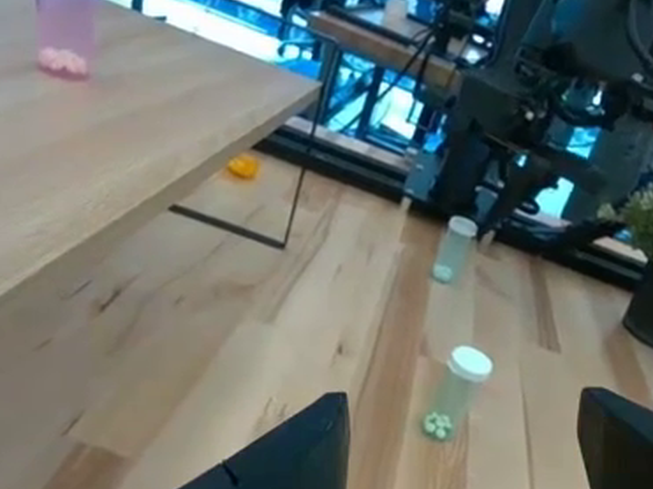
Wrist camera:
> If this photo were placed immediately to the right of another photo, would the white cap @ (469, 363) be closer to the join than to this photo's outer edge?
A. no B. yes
A.
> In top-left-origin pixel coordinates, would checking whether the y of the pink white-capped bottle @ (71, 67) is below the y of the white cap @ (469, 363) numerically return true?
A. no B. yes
B.
